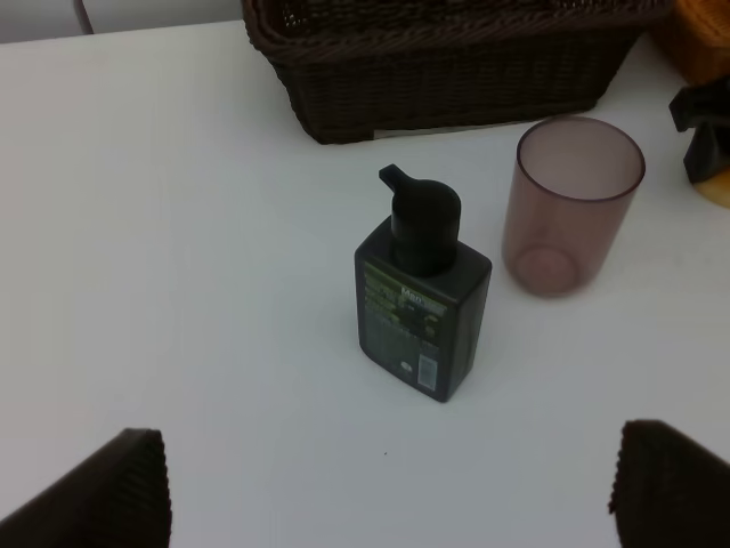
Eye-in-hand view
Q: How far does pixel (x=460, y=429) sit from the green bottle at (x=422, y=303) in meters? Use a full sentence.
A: Pixel (x=460, y=429) lies at a distance from the green bottle at (x=422, y=303) of about 0.099 metres.
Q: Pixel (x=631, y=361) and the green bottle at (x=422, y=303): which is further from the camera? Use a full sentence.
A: Of pixel (x=631, y=361) and the green bottle at (x=422, y=303), the more distant from the viewpoint is pixel (x=631, y=361).
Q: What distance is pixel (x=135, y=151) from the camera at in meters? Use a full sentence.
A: Pixel (x=135, y=151) appears at a camera distance of 0.540 metres.
